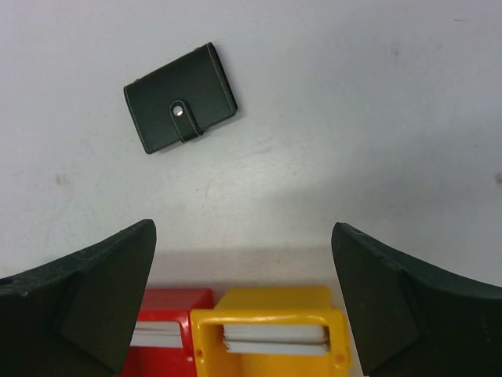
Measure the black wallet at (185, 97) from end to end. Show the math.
Real size: about 10.5 cm
Endpoints: (132, 119), (227, 80)
Apparent size = sqrt((227 - 132)^2 + (119 - 80)^2) = 103 px
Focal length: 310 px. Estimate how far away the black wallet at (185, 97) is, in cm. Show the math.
Depth = focal length * real size / apparent size = 310 * 10.5 / 103 = 31.6 cm
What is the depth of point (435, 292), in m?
0.07
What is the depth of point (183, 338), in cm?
25.2
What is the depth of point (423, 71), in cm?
26.7
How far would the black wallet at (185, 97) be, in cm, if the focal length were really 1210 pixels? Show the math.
Depth = focal length * real size / apparent size = 1210 * 10.5 / 103 = 123.3 cm
